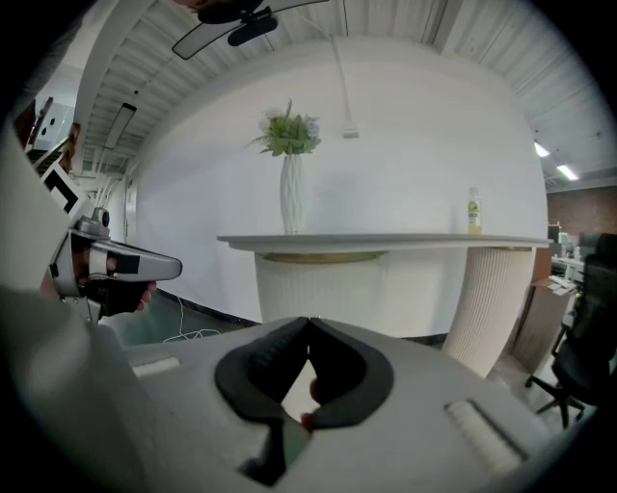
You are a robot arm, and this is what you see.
Query: Estimate the distance between the camera and pixel (x=304, y=120).
Result: 30.9cm
Query: Estimate the distance between the camera and pixel (x=215, y=130).
Result: 91.3cm
Query: Estimate the distance between the camera and pixel (x=381, y=134).
Result: 65.8cm
